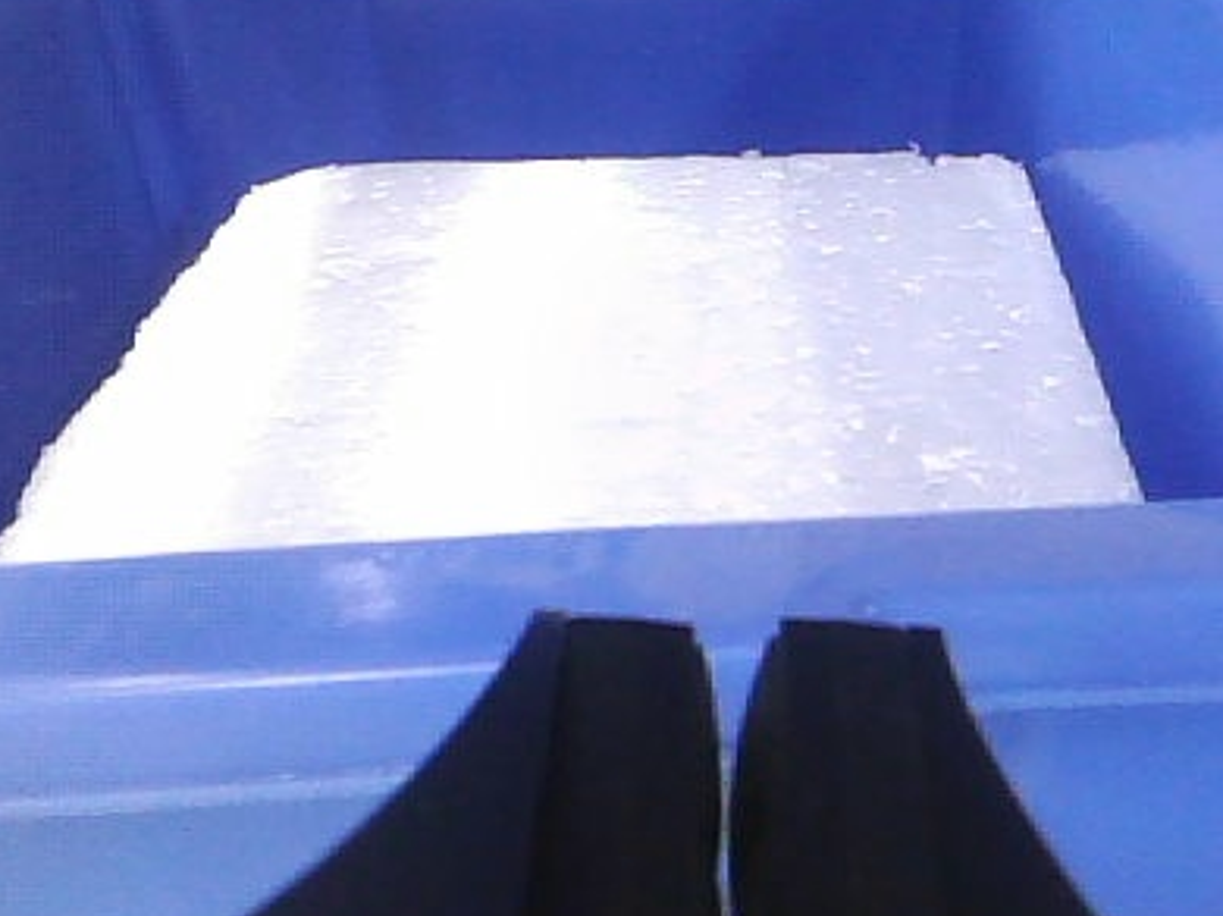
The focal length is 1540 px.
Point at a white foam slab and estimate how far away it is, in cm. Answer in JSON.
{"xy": [600, 330], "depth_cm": 39.8}
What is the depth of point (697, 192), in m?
0.471
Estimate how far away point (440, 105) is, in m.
0.624
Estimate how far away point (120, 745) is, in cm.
15.6
